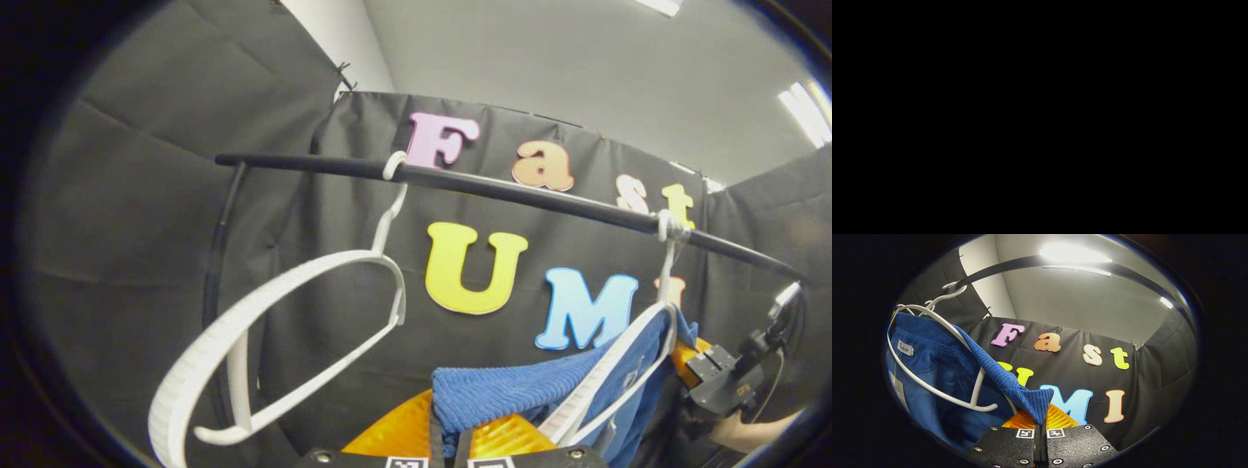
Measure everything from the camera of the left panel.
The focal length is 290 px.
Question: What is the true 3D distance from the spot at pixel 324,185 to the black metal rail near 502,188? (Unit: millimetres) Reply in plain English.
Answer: A straight line from the spot at pixel 324,185 to the black metal rail near 502,188 would be 833 mm long.

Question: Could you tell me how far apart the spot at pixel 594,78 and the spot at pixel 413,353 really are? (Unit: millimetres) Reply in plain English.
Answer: The distance of the spot at pixel 594,78 from the spot at pixel 413,353 is about 2503 mm.

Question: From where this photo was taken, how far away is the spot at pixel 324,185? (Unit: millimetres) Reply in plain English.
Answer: The image puts the spot at pixel 324,185 at a depth of 930 mm.

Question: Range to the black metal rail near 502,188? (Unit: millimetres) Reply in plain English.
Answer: The camera's distance to the black metal rail near 502,188 comes out to 210 mm.

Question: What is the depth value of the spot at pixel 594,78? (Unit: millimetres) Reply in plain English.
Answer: Measured from the camera, the spot at pixel 594,78 is 1581 mm away.

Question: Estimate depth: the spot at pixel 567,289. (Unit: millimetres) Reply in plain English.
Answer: The camera sees the spot at pixel 567,289 at a depth of 828 mm.

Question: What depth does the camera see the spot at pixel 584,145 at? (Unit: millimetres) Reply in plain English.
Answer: The image puts the spot at pixel 584,145 at a depth of 977 mm.

